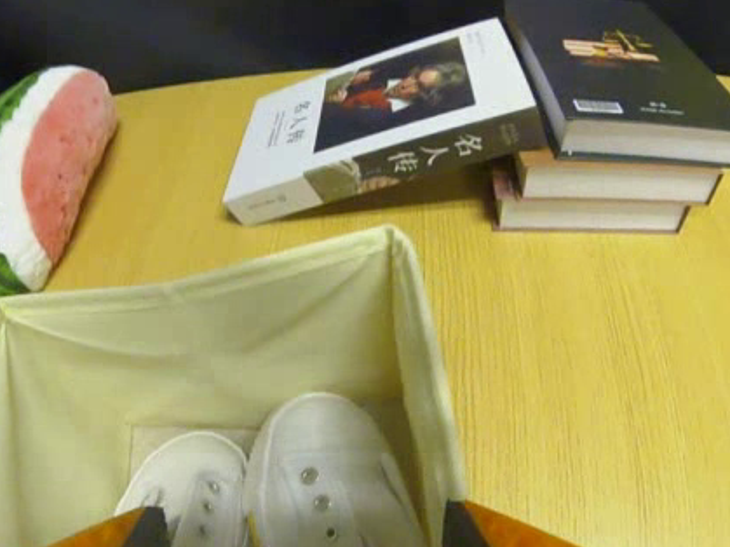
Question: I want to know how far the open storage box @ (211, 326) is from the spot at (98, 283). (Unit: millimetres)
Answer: ~273mm

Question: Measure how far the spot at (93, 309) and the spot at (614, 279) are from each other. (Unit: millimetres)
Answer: ~368mm

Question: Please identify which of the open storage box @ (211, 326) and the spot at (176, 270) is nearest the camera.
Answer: the open storage box @ (211, 326)

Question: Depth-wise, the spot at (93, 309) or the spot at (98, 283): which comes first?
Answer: the spot at (93, 309)

